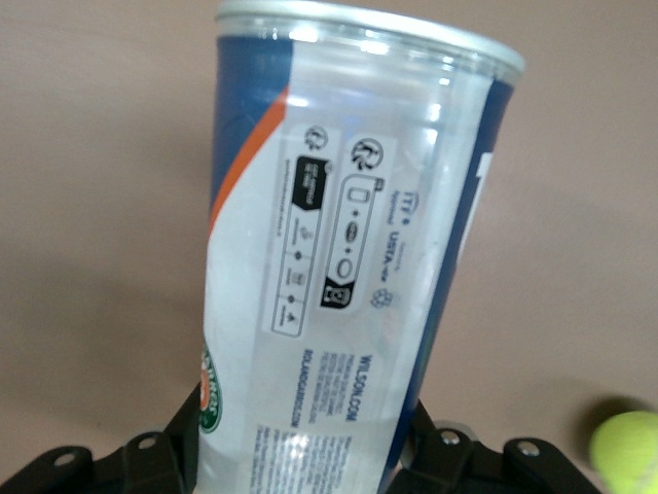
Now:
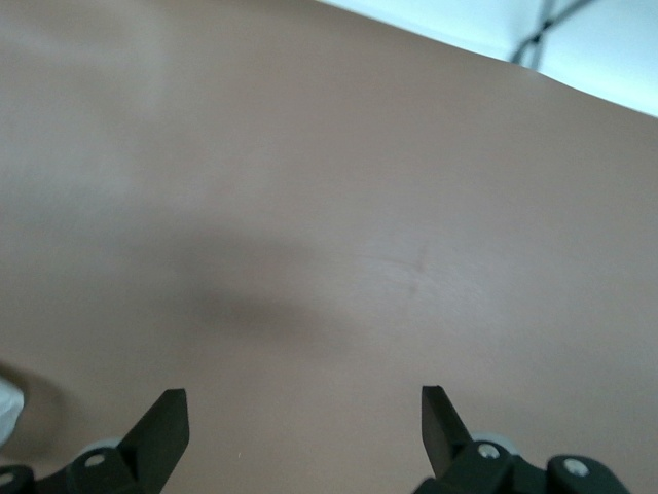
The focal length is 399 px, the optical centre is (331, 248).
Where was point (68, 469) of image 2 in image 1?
on the gripper
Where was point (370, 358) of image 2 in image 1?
[110, 172]
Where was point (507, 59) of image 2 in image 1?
out of view
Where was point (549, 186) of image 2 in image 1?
out of view
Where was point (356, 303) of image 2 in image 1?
[89, 98]
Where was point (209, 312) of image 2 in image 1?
out of view
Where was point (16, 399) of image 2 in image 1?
out of view
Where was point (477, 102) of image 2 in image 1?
out of view
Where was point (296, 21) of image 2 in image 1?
out of view
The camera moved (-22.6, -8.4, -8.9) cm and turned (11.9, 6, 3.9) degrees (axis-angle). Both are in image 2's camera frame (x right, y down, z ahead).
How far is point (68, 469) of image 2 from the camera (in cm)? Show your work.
In image 1: it moves with the camera, so can't triangulate
Depth by eye ≈ 10.1 cm
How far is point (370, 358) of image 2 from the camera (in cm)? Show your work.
In image 1: (110, 172)
Lens distortion: small
Corrected for the turn = (110, 172) rotated by (-11.9, -6, -3.9) degrees = (53, 271)
Shift in x = 53 - 370 = -317 px
Pixels from centre = 53 - 331 = -278 px
Depth = (focal length * move right - pixels from centre * move ahead) / shift = (399 * (-22.6) - (-278) * (-8.9)) / (-317) = (-9017.4 - 2474.2) / (-317) = -11491.6 / (-317) = 36.3 cm
